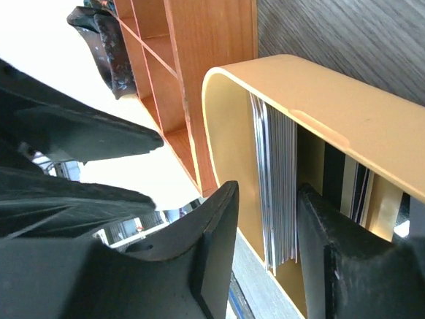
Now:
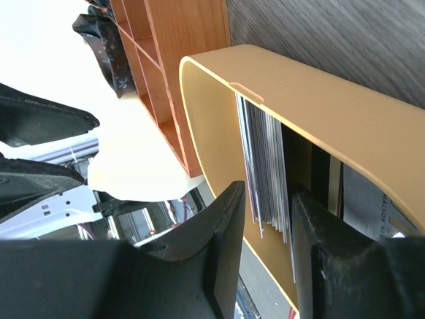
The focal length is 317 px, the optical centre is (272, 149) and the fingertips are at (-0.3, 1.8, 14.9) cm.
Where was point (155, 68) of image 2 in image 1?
[167, 73]
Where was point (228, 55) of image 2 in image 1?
[267, 68]
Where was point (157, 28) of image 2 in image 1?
[177, 30]
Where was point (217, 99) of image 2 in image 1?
[243, 112]
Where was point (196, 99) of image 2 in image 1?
[220, 112]
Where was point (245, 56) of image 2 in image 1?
[288, 70]
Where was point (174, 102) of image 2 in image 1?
[191, 113]
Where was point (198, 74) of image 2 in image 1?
[227, 87]
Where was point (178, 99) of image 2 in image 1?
[197, 110]
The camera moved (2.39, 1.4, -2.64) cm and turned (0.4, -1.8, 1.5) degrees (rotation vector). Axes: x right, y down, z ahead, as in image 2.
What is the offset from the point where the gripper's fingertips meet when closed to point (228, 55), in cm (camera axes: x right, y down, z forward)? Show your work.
Same point in image 1: (267, 68)
Lens distortion: small
Corrected for the turn = (267, 68) rotated by (-0.4, 1.8, -1.5) degrees = (275, 70)
Disparity in x = 275 - 228 = 47 px
Pixels from centre = 275 - 272 = 3 px
Depth = (focal length * move right - pixels from centre * move ahead) / disparity = (317 * 2.39 - 3 * (-2.64)) / 47 = (757.63 - (-7.92)) / 47 = 765.55 / 47 = 16.3 cm
Right of the camera = (x - centre x) * depth / focal length = (228 - 272) * 16.3 / 317 = -2.3 cm
Down from the camera = (y - centre y) * depth / focal length = (55 - 149) * 16.3 / 317 = -4.8 cm
From the fingertips = (right, down, depth) - fingertips = (-2.3, -4.8, 16.3) - (-0.3, 1.8, 14.9) = (-2.0, -6.6, 1.4) cm
Between the fingers? no
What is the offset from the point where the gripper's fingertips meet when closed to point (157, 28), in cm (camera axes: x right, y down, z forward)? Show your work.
Same point in image 1: (177, 30)
Lens distortion: small
Corrected for the turn = (177, 30) rotated by (-0.4, 1.8, -1.5) degrees = (185, 36)
Disparity in x = 185 - 157 = 28 px
Pixels from centre = 185 - 272 = -87 px
Depth = (focal length * move right - pixels from centre * move ahead) / disparity = (317 * 2.39 - (-87) * (-2.64)) / 28 = (757.63 - 229.68) / 28 = 527.95 / 28 = 18.9 cm
Right of the camera = (x - centre x) * depth / focal length = (157 - 272) * 18.9 / 317 = -6.9 cm
Down from the camera = (y - centre y) * depth / focal length = (28 - 149) * 18.9 / 317 = -7.2 cm
From the fingertips = (right, down, depth) - fingertips = (-6.9, -7.2, 18.9) - (-0.3, 1.8, 14.9) = (-6.6, -9.0, 4.0) cm
Between the fingers? no
